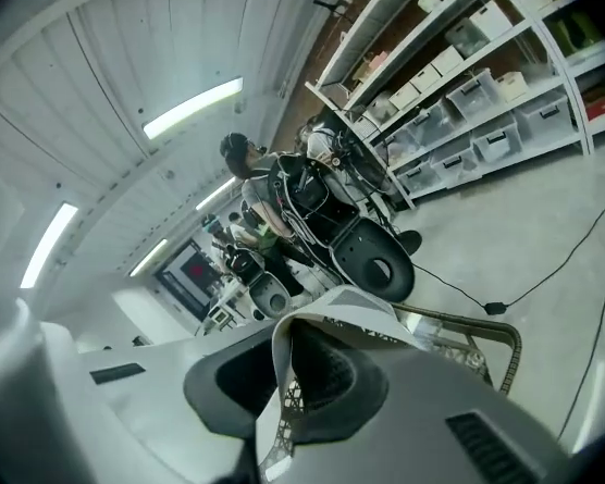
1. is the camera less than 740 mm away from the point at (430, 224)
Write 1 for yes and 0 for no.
0
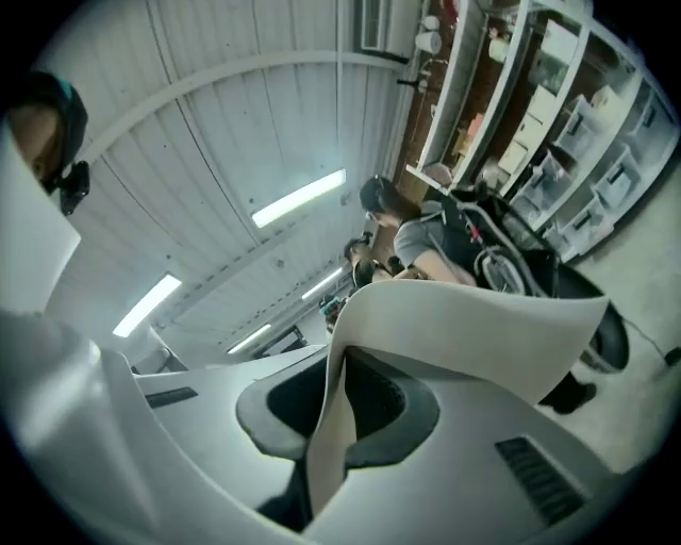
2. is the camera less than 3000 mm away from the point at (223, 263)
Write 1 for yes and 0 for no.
1
